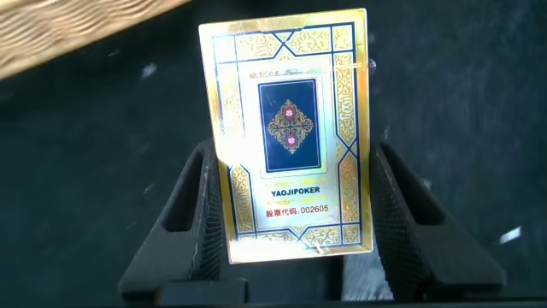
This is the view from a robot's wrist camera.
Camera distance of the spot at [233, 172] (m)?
about 0.099 m
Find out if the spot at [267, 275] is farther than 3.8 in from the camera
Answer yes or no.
yes
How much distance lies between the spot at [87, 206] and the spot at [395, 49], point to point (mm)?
about 243 mm
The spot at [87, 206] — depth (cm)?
about 18.5 cm
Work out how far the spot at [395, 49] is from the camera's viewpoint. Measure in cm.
about 20.2 cm
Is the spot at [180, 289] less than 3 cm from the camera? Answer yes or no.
no
